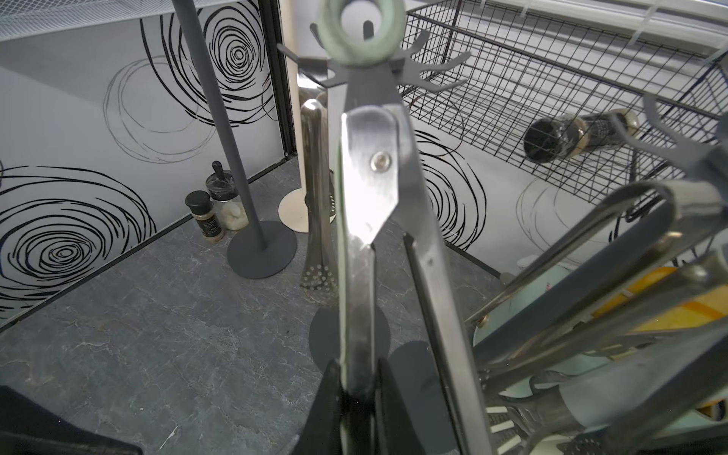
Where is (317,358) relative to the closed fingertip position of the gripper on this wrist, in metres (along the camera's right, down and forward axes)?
(-0.064, 0.150, 0.321)

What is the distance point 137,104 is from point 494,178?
67.5 cm

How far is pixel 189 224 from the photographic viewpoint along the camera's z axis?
56.7 centimetres

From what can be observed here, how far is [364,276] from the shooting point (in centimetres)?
7.2

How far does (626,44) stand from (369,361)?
0.409 m

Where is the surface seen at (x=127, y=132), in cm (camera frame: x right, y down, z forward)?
(-42.9, -16.5, 47.6)

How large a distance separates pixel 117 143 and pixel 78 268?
0.255 m

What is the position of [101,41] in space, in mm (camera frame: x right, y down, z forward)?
(-401, -271, 398)

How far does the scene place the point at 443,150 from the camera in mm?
515

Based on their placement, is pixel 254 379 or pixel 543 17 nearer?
pixel 543 17

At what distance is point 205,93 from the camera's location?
1.019 ft

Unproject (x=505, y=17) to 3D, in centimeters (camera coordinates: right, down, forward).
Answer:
(18.7, -24.4, 31.8)

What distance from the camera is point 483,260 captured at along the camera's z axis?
582 mm

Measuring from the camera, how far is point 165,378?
1.267 ft

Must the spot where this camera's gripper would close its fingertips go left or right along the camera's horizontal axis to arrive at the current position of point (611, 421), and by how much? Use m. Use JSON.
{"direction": "right", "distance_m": 0.130}

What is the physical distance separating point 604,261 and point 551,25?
301 millimetres

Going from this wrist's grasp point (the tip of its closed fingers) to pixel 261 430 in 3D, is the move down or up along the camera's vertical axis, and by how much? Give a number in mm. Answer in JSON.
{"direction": "down", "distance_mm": 216}

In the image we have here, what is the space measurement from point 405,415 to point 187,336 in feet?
1.582

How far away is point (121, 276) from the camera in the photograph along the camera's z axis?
48.2 cm

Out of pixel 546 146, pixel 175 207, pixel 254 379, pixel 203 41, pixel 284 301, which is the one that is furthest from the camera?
pixel 175 207

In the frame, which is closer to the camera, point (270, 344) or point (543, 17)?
point (543, 17)

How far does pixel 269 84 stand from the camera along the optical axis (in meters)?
0.659

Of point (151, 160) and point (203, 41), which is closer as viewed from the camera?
point (203, 41)

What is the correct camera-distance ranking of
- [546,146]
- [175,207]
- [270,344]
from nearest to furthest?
[546,146]
[270,344]
[175,207]

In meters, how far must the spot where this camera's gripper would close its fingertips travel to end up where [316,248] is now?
0.106

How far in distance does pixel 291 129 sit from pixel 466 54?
0.530 meters

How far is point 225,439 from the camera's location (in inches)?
13.68
